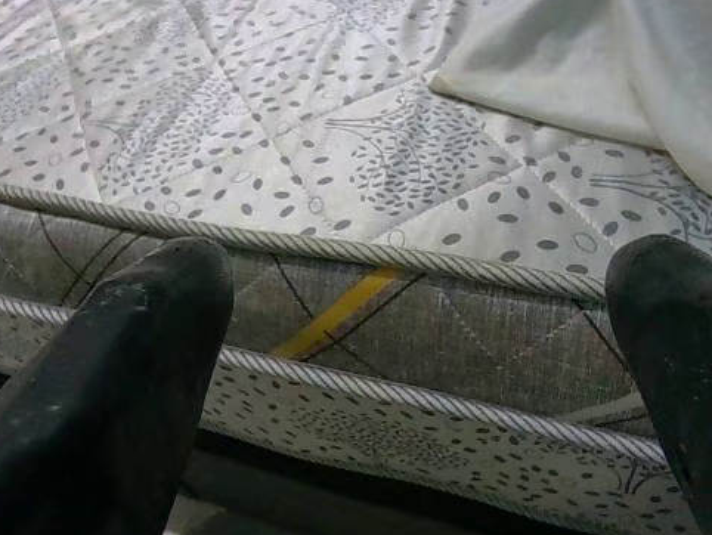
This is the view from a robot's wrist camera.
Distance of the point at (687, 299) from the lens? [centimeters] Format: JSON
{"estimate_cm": 7.6}

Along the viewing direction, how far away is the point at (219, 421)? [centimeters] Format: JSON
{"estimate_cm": 43.7}

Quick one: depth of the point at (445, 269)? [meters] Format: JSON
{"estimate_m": 0.259}

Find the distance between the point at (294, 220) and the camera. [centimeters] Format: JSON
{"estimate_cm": 29.6}

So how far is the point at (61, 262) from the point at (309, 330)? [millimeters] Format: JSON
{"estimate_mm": 151}

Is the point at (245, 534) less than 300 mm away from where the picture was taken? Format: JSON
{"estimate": false}

